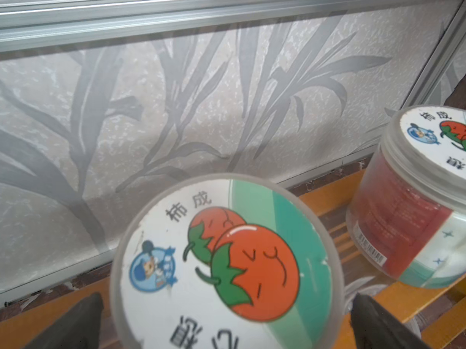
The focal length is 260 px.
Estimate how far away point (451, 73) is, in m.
0.608
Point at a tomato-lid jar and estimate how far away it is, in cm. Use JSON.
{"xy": [227, 283], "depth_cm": 8.6}
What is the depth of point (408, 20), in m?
0.507
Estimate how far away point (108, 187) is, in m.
0.420
